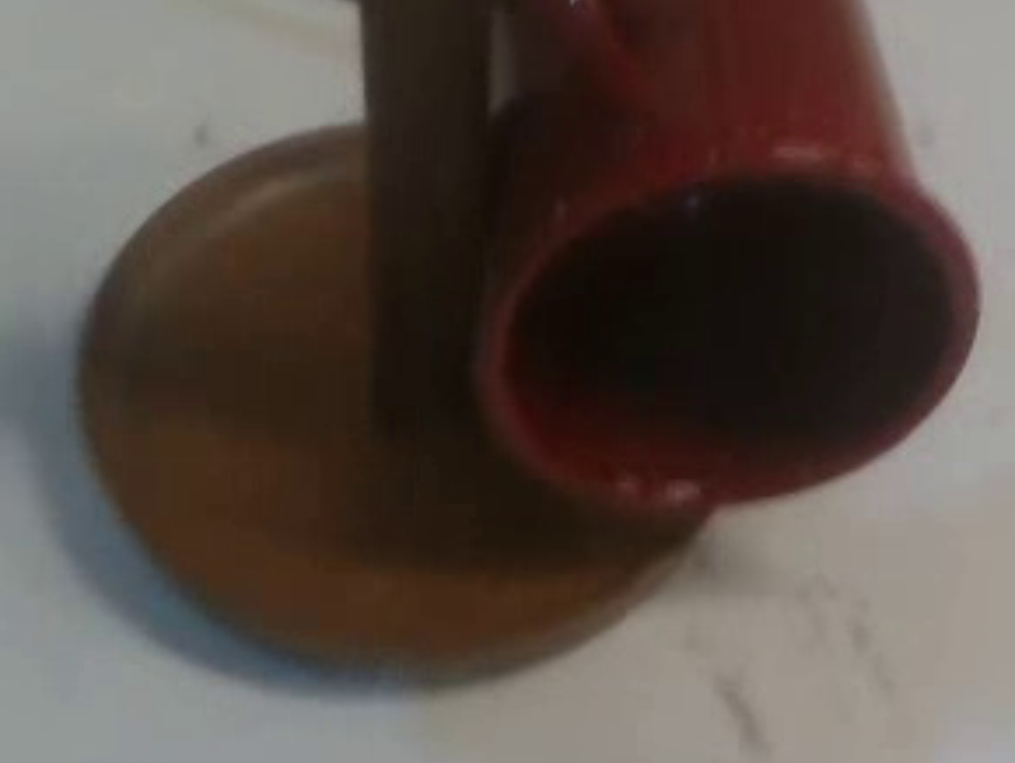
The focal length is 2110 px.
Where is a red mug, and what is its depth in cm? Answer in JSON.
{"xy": [733, 295], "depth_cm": 48.6}
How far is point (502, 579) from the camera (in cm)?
45.6
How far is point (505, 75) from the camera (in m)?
0.405
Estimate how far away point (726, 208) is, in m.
0.498
